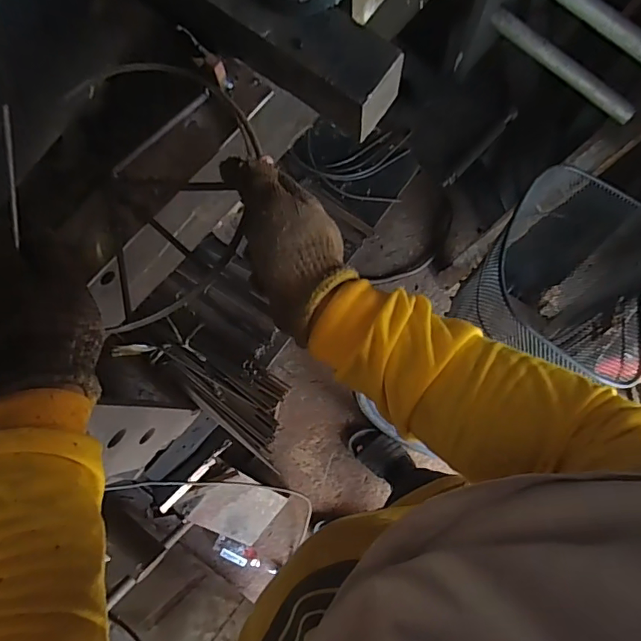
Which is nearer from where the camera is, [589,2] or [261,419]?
[589,2]

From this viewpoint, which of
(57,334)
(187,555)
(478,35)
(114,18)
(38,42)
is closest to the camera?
(57,334)

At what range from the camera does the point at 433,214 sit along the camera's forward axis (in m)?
1.360

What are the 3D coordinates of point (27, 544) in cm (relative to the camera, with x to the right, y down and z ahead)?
(-16.4, 12.7, 26.0)

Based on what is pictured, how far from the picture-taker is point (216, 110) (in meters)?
0.418

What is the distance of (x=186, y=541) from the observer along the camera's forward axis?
4.062 feet

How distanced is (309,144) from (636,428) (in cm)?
82.9

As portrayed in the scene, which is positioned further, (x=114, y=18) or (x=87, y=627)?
(x=114, y=18)

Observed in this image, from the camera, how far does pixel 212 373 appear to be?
0.920 meters

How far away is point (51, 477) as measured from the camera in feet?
0.949

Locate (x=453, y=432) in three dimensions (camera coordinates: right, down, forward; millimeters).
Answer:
(90, 77, 320)

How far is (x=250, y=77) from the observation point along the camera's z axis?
0.421 m

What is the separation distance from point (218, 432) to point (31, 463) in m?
0.796

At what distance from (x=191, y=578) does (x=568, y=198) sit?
1176 millimetres

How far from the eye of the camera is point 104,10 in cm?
57.5

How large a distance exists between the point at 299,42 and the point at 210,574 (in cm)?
117.4

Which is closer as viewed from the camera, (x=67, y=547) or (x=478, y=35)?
(x=67, y=547)

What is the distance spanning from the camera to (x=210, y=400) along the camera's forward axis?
0.921 m

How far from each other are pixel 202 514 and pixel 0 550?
852mm

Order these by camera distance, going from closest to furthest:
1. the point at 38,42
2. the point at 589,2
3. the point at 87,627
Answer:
the point at 87,627 → the point at 38,42 → the point at 589,2

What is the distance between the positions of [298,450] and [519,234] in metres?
0.752

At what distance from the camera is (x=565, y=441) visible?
283 mm

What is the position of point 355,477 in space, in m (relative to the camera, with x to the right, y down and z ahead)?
(0.095, 0.423, 1.255)
